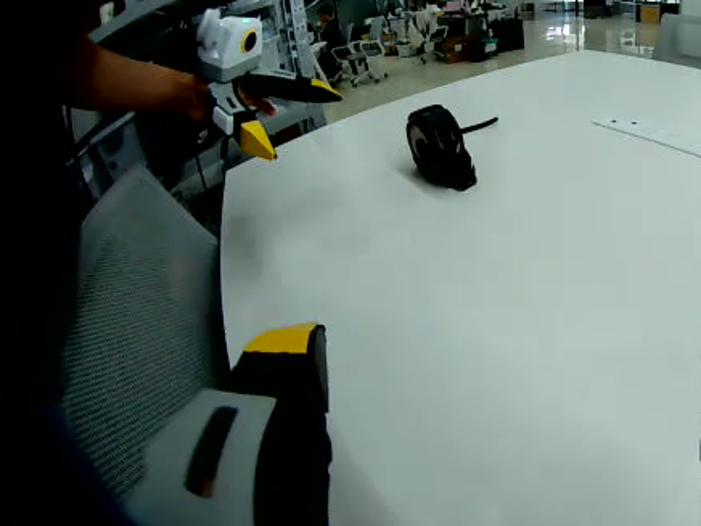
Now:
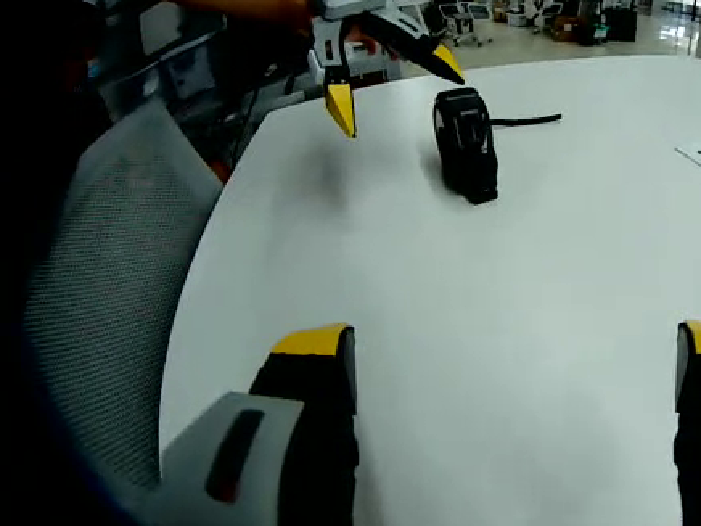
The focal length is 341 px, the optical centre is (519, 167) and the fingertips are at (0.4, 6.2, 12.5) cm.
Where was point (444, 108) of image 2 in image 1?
[422, 123]
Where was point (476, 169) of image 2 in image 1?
[456, 164]
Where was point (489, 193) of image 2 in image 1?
[472, 180]
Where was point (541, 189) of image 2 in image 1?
[505, 172]
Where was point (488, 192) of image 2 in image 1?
[471, 179]
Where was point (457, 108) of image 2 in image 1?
[434, 120]
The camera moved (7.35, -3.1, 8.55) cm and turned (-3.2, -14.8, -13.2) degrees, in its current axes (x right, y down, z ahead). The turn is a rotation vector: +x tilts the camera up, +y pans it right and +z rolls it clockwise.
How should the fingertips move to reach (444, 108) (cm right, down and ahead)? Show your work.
In image 1: (422, 123)
Lens distortion: small
Corrected for the turn = (422, 123) rotated by (3.2, 14.8, 13.2) degrees = (526, 95)
Disparity in x = 526 − 444 = 82 px
Pixels from centre = 526 − 519 = 7 px
Depth = (focal length × move right − pixels from centre × move ahead) ÷ disparity = (341 × 7.35 − 7 × 8.55) ÷ 82 = (2506.35 − 59.85) ÷ 82 = 2446.5 ÷ 82 = 29.8 cm
Right of the camera ≈ -6.7 cm
Down from the camera ≈ -5.3 cm
From the fingertips = (right, down, depth) − fingertips = (-6.7, -5.3, 29.8) − (0.4, 6.2, 12.5) = (-7.1, -11.5, 17.3) cm
Is that point where the fingertips would close? no
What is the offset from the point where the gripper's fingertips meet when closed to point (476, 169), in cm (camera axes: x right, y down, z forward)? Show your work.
In image 1: (456, 164)
Lens distortion: small
Corrected for the turn = (456, 164) rotated by (3.2, 14.8, 13.2) degrees = (549, 141)
Disparity in x = 549 − 476 = 73 px
Pixels from centre = 549 − 519 = 30 px
Depth = (focal length × move right − pixels from centre × move ahead) ÷ disparity = (341 × 7.35 − 30 × 8.55) ÷ 73 = (2506.35 − 256.5) ÷ 73 = 2249.85 ÷ 73 = 30.8 cm
Right of the camera = (x − centre x) × depth ÷ focal length = (476 − 519) × 30.8 ÷ 341 = -3.9 cm
Down from the camera = (y − centre y) × depth ÷ focal length = (169 − 167) × 30.8 ÷ 341 = 0.2 cm
From the fingertips = (right, down, depth) − fingertips = (-3.9, 0.2, 30.8) − (0.4, 6.2, 12.5) = (-4.3, -6.0, 18.3) cm
Is that point where the fingertips would close? no
